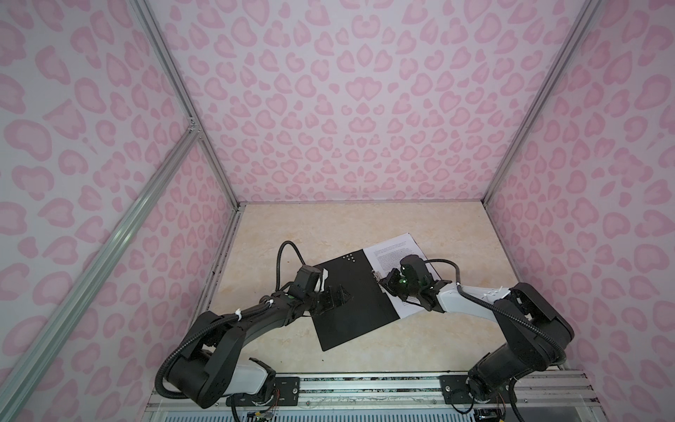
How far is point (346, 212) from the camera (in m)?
1.198
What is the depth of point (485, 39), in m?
0.784
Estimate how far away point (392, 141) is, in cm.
103.9
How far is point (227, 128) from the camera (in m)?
0.983
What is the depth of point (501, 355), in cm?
55.7
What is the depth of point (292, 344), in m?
0.837
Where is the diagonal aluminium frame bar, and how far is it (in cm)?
(87, 275), 55.1 cm
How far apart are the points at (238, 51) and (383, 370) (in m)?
1.059
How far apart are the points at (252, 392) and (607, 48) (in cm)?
124.5
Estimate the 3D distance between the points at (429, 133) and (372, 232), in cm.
45.2
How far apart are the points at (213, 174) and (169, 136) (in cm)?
26.8
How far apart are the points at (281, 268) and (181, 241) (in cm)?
43.0
